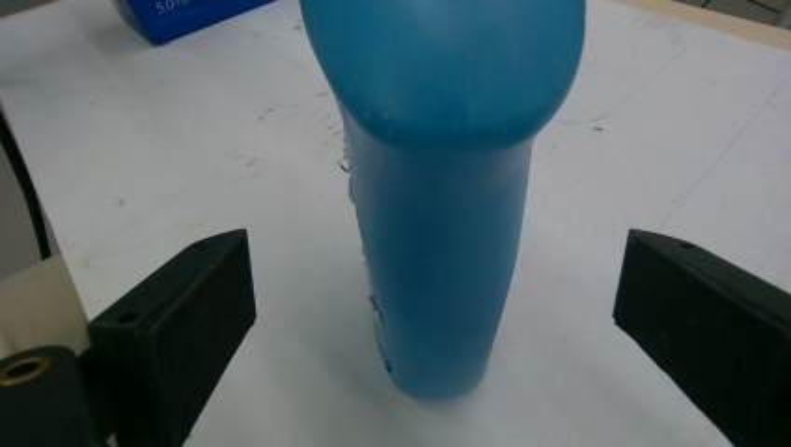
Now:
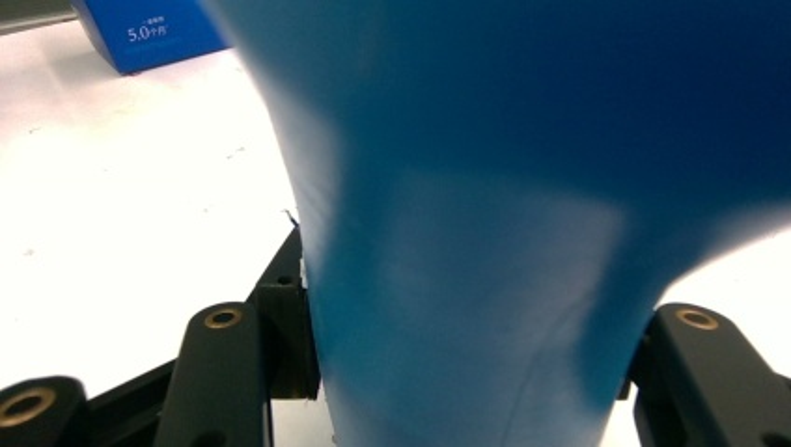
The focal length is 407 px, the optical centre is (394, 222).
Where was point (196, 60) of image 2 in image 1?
[217, 26]
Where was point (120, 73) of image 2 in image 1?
[152, 44]
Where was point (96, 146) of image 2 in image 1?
[149, 114]
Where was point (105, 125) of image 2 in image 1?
[152, 95]
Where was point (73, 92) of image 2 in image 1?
[116, 65]
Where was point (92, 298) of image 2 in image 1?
[178, 235]
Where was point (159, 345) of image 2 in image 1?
hidden
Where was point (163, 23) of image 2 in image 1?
out of view
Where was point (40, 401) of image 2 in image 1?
on the gripper
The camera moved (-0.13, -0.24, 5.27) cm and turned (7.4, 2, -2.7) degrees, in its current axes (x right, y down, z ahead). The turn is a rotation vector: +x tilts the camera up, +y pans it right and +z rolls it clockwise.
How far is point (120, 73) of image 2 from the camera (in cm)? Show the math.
In image 1: (152, 44)
Lens distortion: small
With the camera's turn undone = (152, 44) rotated by (-7.4, -2, 2.7) degrees = (152, 90)
Parallax in x = 152 - 120 = 32 px
Pixels from centre = 152 - 394 = -242 px
Depth = (focal length * move right - pixels from centre * move ahead) / parallax = (407 * (-0.13) - (-242) * 5.27) / 32 = (-52.91 - (-1275.34)) / 32 = 1222.43 / 32 = 38.2 cm
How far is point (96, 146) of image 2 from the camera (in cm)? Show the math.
In image 1: (149, 114)
Lens distortion: small
With the camera's turn undone = (149, 114) rotated by (-7.4, -2, 2.7) degrees = (140, 155)
Parallax in x = 140 - 96 = 44 px
Pixels from centre = 140 - 394 = -254 px
Depth = (focal length * move right - pixels from centre * move ahead) / parallax = (407 * (-0.13) - (-254) * 5.27) / 44 = (-52.91 - (-1338.58)) / 44 = 1285.67 / 44 = 29.2 cm
